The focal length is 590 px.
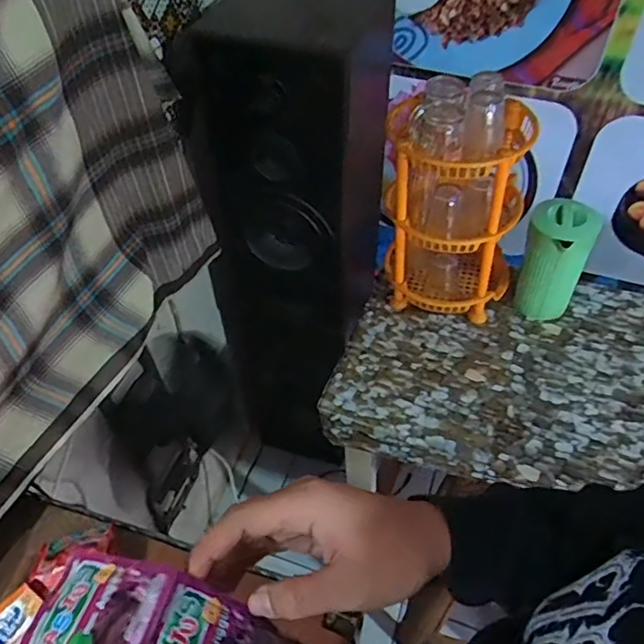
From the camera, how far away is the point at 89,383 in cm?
69.8

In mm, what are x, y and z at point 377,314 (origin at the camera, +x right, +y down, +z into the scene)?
(104, -15, 1107)

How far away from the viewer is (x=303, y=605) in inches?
12.72

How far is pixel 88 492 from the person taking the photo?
1.011m

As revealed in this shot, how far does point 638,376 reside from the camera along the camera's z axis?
1001mm

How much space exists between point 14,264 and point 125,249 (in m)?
0.191

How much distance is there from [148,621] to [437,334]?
0.827 meters

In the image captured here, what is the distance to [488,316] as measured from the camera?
108.1 centimetres

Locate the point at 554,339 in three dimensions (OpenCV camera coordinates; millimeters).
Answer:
(414, 32, 1052)

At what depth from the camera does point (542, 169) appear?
1347mm

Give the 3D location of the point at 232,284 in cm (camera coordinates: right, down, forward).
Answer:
(-19.4, -8.1, 128.3)

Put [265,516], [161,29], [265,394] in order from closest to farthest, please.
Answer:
[265,516] → [161,29] → [265,394]

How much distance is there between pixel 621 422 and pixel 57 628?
0.877 meters

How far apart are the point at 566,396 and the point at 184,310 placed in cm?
72.5

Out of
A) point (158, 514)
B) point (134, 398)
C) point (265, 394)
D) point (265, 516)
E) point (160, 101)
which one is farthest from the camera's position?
point (265, 394)

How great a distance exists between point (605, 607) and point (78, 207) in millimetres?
655

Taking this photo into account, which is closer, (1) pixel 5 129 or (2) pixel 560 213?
(1) pixel 5 129

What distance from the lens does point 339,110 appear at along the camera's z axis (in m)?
0.985

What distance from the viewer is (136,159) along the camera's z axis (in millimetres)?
752

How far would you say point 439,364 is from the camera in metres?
1.015

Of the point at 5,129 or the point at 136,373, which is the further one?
the point at 136,373

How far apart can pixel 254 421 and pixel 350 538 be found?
134.1 cm

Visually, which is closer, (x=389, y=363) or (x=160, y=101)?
(x=160, y=101)
